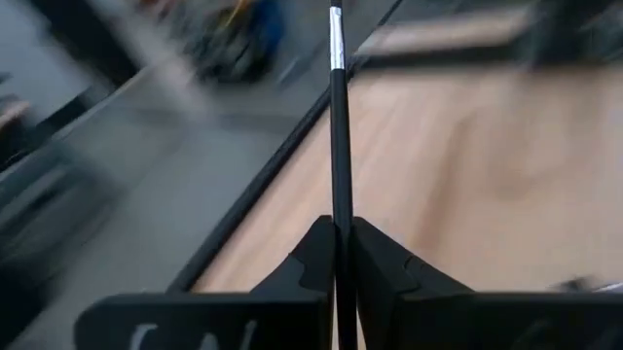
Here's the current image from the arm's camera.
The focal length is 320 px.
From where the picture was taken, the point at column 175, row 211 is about 2.07 meters away.
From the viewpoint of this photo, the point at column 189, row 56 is 3.14 meters away.
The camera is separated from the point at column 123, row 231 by 2.12 meters.
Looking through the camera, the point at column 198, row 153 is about 2.50 meters away.
